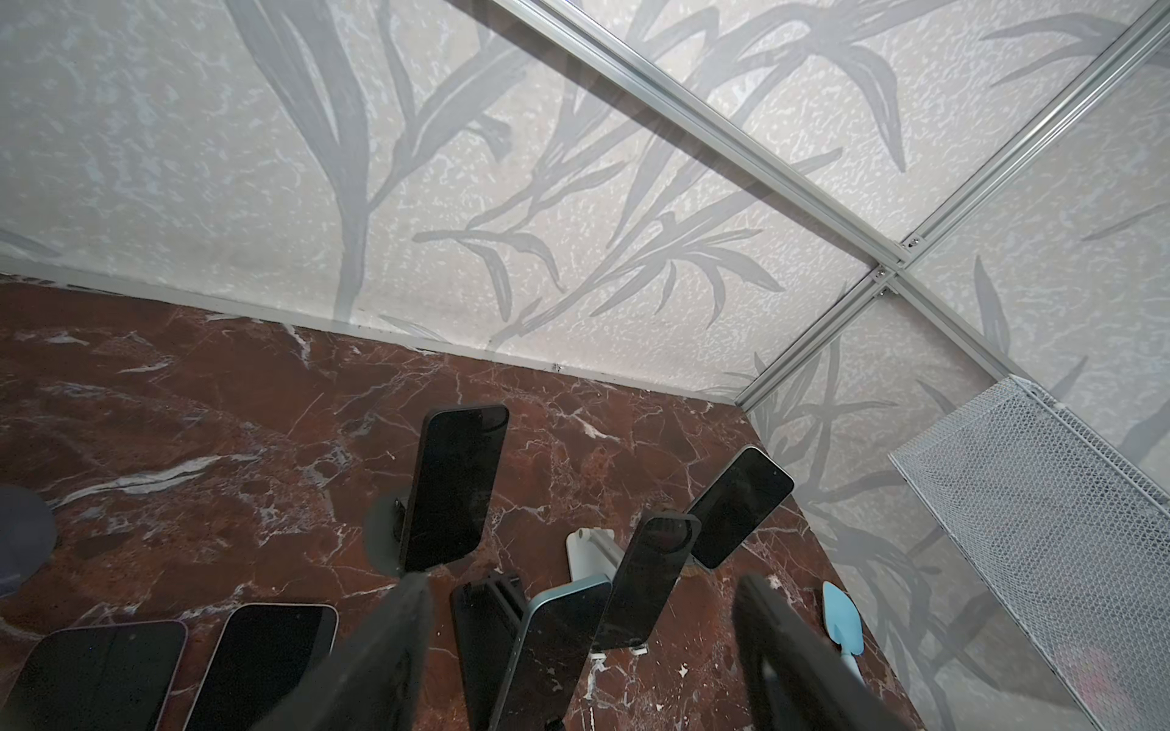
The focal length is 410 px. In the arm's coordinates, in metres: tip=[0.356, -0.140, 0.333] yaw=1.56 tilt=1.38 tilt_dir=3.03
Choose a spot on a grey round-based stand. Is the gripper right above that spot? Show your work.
Grey round-based stand: at (382, 538)
Where the gripper would land: below the picture
Offset right in the picture: about -0.033 m
Offset up in the picture: about 0.164 m
Picture right, in the arm's axes = (cos(yaw), sin(yaw)) = (cos(1.56), sin(1.56)) = (0.011, 1.000)
Picture up, in the arm's axes = (-sin(yaw), cos(yaw)) = (-1.000, 0.011)
Move = offset right * picture right + offset up * picture up = -0.033 * (0.011, 1.000) + 0.164 * (-1.000, 0.011) = (-0.164, -0.031) m
Goal = tip + move = (0.356, -0.140) + (-0.164, -0.031) = (0.192, -0.171) m
Distance to move = sqrt((-0.164)^2 + (-0.031)^2) = 0.167 m
Lined up (within 0.02 m)? 0.167 >= 0.02, so no
